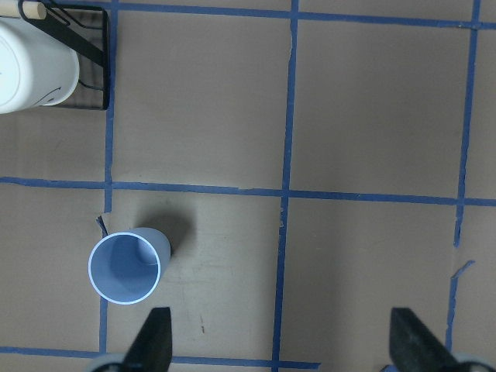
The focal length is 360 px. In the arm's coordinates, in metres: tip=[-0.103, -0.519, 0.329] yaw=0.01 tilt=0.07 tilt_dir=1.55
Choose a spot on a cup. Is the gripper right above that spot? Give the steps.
Cup: pixel (128, 261)
Going straight down, the gripper lands at: (259, 220)
Error right in the picture: about -0.172 m
Error up in the picture: about -0.048 m
Picture right, in the arm's axes = (cos(yaw), sin(yaw)) = (cos(0.01), sin(0.01)) = (1.000, 0.010)
Picture up, in the arm's axes = (-sin(yaw), cos(yaw)) = (-0.010, 1.000)
Move = error right * picture right + error up * picture up = -0.172 * (1.000, 0.010) + (-0.048) * (-0.010, 1.000) = (-0.172, -0.050) m
Target = tip + move = (-0.103, -0.519) + (-0.172, -0.050) = (-0.275, -0.569) m
Length of the move = sqrt((-0.172)^2 + (-0.050)^2) = 0.179 m
Lined up (within 0.02 m)? 0.179 >= 0.02, so no
